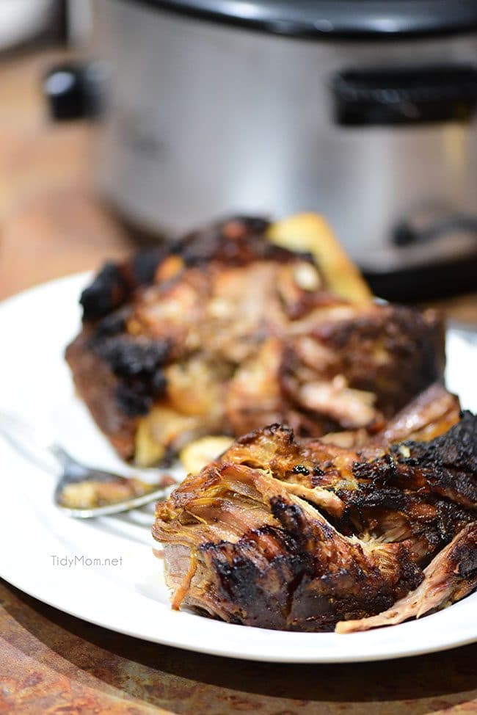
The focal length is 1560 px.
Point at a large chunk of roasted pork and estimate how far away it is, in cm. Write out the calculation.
Pixel: (242, 344)
Opposite edges: (72, 344), (442, 350)
Apparent size = √((442 - 72)² + (350 - 344)²) = 370 px
True size ≈ 16.7 cm
Distance from the camera = focal length · true size / apparent size = 1560 · 16.7 / 370 = 70.4 cm
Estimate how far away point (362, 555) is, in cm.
56.2
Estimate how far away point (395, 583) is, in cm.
56.6
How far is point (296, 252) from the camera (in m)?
0.753
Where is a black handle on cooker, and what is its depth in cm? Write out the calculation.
Pixel: (75, 90)
Opposite edges: (48, 109), (105, 67)
Apparent size = √((105 - 48)² + (109 - 67)²) = 71 px
True size ≈ 4.1 cm
Distance from the camera = focal length · true size / apparent size = 1560 · 4.1 / 71 = 90.1 cm
